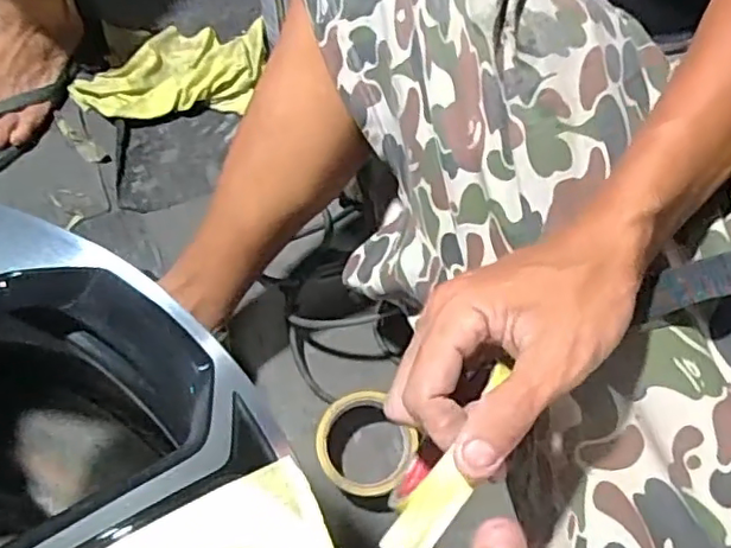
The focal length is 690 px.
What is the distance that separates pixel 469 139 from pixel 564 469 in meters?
0.201

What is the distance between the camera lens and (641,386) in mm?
337

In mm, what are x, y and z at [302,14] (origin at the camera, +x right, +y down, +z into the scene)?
(-46, -187, 500)

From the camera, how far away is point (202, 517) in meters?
0.305

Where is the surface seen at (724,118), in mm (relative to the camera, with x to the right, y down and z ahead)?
(175, -76, 336)

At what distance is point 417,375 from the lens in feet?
1.017

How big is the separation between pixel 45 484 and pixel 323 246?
0.374 m

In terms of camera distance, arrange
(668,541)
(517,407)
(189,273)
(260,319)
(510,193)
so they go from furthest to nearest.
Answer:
(260,319) → (189,273) → (510,193) → (668,541) → (517,407)

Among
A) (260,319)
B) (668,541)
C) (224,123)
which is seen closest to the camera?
(668,541)

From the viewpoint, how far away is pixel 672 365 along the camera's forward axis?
13.17 inches

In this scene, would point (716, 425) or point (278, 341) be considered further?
point (278, 341)

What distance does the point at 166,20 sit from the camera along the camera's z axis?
903mm

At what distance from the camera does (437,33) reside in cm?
43.7

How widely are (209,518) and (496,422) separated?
0.134m

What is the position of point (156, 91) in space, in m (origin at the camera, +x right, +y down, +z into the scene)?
(-0.248, -0.216, 0.819)

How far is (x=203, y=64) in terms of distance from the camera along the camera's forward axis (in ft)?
2.719

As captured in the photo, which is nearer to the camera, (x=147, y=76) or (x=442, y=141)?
(x=442, y=141)

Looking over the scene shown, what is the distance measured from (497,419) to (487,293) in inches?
2.28

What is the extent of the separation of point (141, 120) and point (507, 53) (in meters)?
0.527

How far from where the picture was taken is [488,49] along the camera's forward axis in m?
0.430

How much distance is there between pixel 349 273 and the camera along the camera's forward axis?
0.619 metres

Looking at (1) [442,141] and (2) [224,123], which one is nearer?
(1) [442,141]

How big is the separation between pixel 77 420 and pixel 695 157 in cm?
45.6
